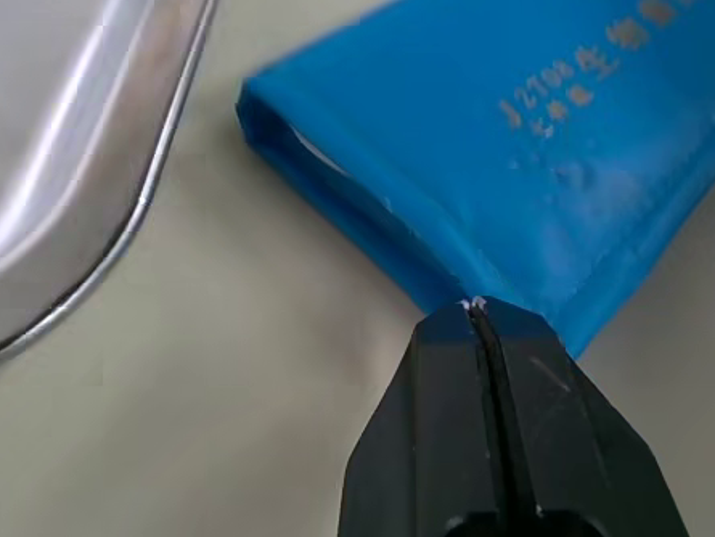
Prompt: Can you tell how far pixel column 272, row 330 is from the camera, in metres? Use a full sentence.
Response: The estimated depth of pixel column 272, row 330 from the camera is 0.127 m.

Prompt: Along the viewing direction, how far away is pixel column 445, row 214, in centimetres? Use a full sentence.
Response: Pixel column 445, row 214 is at a depth of 12.5 cm.

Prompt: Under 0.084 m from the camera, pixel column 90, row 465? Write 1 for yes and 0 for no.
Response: 0

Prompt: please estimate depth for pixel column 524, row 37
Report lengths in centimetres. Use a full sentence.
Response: From the lens, pixel column 524, row 37 is about 15.8 cm away.

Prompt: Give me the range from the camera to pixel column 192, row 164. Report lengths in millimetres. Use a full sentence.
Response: Pixel column 192, row 164 has a depth from the camera of 141 mm.

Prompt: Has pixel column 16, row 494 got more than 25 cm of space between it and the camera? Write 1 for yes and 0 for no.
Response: 0

